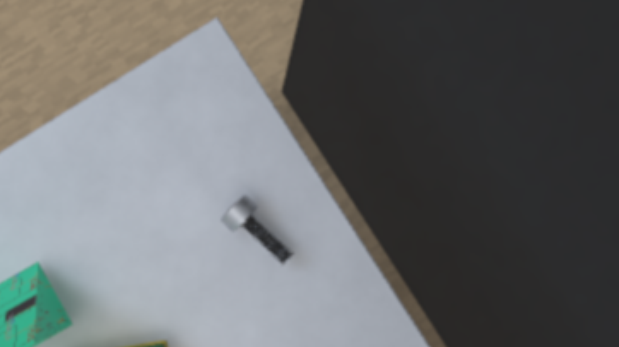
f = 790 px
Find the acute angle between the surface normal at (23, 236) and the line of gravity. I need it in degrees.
0°
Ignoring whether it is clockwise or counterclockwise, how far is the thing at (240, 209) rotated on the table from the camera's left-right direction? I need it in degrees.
43°
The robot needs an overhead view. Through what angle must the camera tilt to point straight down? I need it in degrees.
7°
